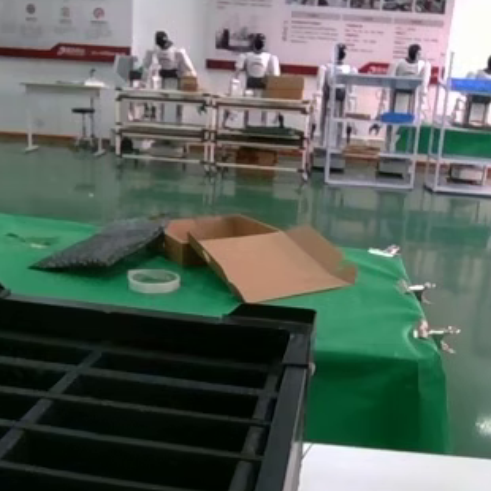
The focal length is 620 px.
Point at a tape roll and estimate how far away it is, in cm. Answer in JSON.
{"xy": [146, 279], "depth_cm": 112.1}
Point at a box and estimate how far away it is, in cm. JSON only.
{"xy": [276, 263], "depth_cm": 118.8}
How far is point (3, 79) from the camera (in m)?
7.320
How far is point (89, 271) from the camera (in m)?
1.157
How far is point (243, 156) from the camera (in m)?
6.655
